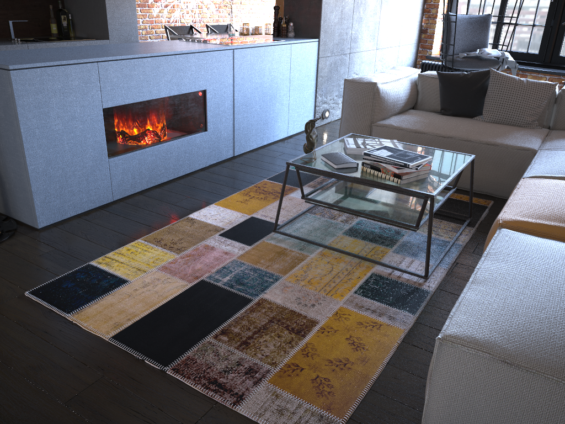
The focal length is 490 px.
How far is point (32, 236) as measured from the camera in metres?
2.52

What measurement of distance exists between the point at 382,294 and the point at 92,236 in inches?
59.1

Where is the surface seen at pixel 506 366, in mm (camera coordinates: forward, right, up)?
(1239, 567, -384)

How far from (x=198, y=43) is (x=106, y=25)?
2168mm

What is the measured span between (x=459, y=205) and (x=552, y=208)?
1039 mm

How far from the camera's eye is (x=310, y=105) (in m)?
4.72

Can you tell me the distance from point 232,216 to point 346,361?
1314mm

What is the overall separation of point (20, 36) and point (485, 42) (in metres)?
4.88

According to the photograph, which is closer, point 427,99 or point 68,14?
point 427,99

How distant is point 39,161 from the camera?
8.14ft

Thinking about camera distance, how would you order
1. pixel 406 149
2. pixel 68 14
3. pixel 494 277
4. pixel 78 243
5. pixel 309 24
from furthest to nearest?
pixel 68 14, pixel 309 24, pixel 406 149, pixel 78 243, pixel 494 277

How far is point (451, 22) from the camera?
4.91 metres

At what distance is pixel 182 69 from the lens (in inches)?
125

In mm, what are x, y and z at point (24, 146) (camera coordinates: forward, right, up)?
(2397, -1263, 336)

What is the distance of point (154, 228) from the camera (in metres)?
2.66

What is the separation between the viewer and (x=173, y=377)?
64.0 inches

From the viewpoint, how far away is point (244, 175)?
3499 mm

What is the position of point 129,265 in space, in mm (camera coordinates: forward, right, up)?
(2270, -708, -232)

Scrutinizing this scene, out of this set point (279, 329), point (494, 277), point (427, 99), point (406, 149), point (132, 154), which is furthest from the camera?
point (427, 99)

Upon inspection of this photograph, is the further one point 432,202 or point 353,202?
point 353,202

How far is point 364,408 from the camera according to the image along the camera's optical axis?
60.2 inches

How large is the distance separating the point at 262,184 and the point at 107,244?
1193 millimetres
